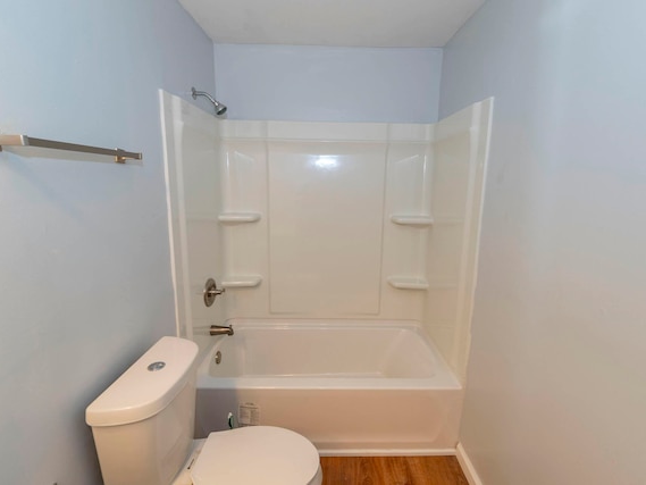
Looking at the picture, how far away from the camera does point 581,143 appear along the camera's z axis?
0.88m

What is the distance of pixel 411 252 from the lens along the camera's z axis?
223cm

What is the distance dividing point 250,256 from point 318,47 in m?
1.37

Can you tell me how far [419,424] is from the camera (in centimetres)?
168

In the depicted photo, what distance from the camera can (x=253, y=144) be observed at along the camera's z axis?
6.96 ft

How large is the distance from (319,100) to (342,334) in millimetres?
1532

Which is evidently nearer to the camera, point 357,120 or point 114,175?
point 114,175

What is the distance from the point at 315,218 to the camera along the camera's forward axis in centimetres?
219

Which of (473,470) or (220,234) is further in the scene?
(220,234)

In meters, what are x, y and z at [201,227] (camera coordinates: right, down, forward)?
(-0.64, -0.08, 1.80)

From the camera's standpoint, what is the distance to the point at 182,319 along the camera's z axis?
1.58 meters

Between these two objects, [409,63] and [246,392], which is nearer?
[246,392]

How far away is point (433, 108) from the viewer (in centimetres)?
212

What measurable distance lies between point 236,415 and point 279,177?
4.44ft

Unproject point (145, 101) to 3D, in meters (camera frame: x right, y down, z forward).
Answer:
(-0.64, -0.51, 1.26)

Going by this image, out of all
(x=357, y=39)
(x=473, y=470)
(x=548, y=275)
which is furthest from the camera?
(x=357, y=39)

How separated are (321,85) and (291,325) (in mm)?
1568

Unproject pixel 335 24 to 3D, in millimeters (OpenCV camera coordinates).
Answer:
(67, -1125, 1733)

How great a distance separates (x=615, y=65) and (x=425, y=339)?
1690mm

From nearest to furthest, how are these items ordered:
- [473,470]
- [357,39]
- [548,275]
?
1. [548,275]
2. [473,470]
3. [357,39]

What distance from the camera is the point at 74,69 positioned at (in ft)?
3.01

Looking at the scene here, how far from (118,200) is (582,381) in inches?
57.5

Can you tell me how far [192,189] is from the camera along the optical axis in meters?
1.66
